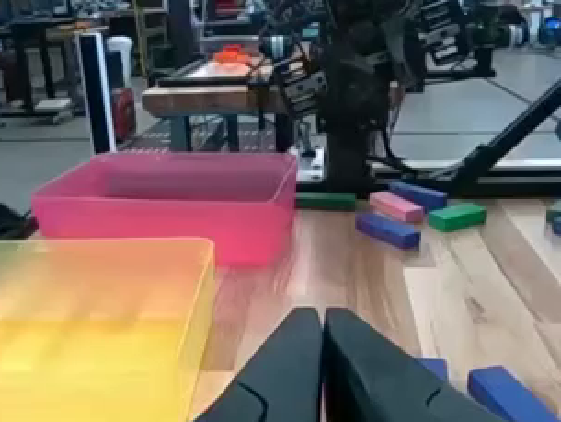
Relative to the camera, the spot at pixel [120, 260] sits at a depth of 47.4 centimetres.
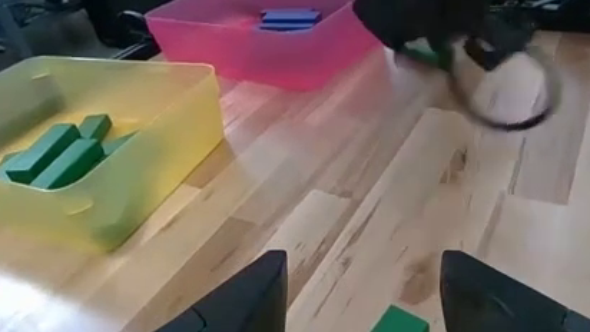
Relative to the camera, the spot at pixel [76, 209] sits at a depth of 31.5 centimetres.
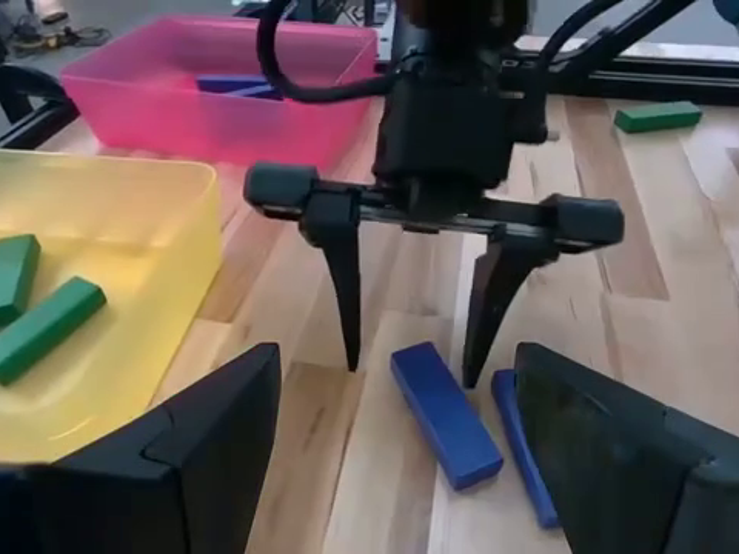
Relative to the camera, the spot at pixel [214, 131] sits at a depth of 42.1 centimetres.
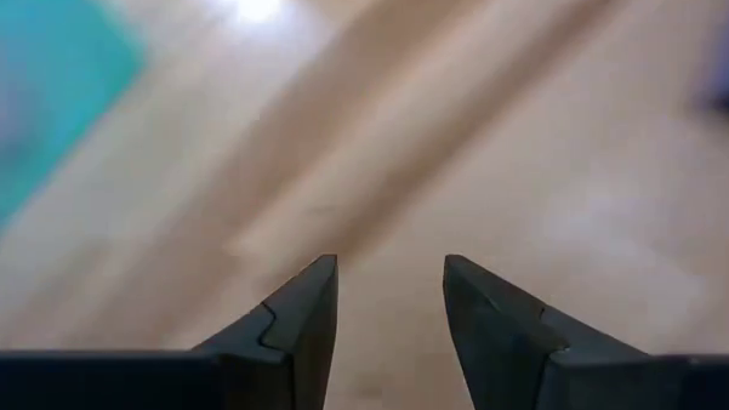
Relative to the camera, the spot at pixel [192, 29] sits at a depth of 22.2 centimetres.
